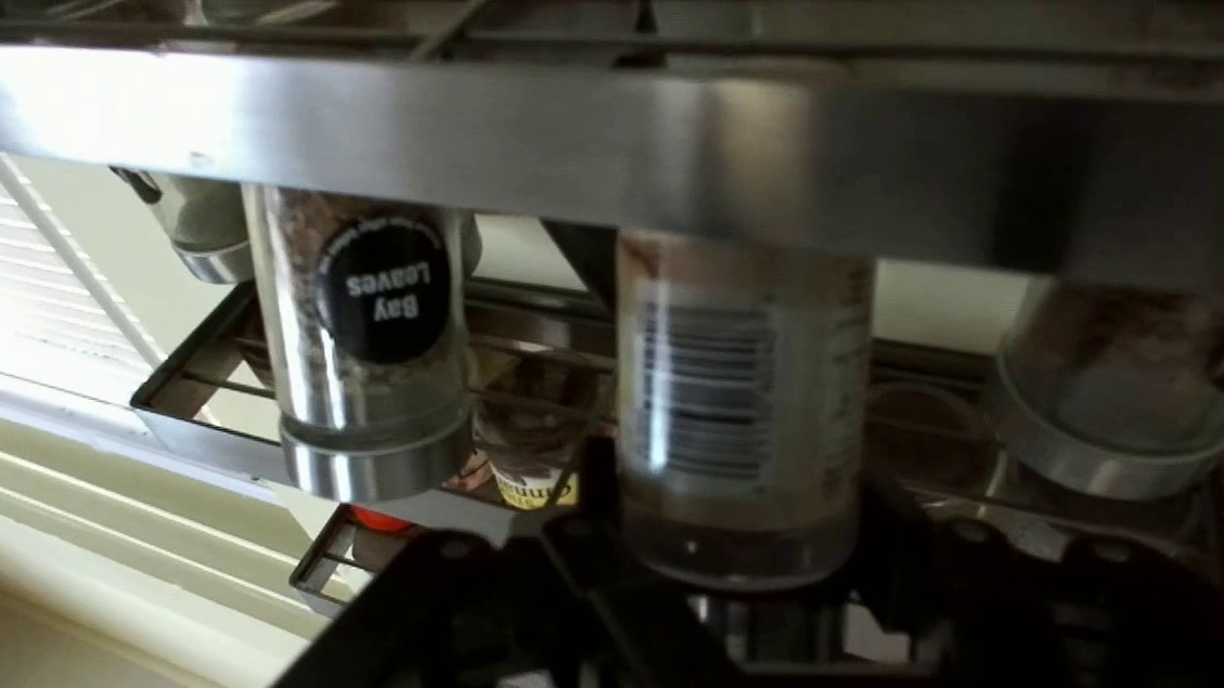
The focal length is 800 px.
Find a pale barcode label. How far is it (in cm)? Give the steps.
Position in the image: (746, 391)
Opposite edges: (700, 490), (707, 308)
Apparent span = sqrt((707 - 700)^2 + (490 - 308)^2) = 182 px
Physical span: about 2.9 cm
Distance = focal length * physical span / apparent span = 800 * 2.9 / 182 = 12.7 cm
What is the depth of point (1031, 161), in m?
0.090
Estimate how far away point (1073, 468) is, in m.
0.158
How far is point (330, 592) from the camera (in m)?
0.367
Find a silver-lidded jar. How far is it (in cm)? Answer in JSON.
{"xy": [1120, 380], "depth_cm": 14.2}
